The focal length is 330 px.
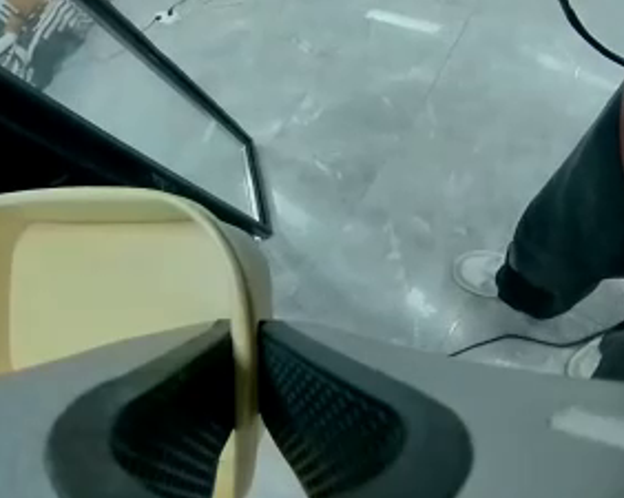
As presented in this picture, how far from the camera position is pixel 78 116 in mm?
405

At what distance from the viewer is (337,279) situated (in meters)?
0.994

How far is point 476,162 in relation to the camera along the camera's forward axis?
36.46 inches

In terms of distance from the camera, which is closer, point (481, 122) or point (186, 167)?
point (186, 167)

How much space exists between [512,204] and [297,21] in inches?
43.74

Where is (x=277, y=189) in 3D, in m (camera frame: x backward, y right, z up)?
(-1.108, -0.112, 0.198)

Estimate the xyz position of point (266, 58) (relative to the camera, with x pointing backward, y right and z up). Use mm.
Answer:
(-1242, -169, 796)

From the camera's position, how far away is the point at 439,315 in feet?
2.941

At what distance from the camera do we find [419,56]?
1031 millimetres

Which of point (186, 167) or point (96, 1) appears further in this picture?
point (186, 167)

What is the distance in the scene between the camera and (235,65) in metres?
1.294

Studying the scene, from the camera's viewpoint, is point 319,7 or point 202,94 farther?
point 319,7

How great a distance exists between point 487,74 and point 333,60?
21.70 inches

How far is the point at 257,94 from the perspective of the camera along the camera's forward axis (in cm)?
121.9

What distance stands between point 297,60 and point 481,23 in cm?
70.6

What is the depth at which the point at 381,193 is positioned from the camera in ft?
3.274

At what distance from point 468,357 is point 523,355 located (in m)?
0.137

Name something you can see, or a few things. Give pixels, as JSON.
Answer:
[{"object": "container", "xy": [89, 288]}]
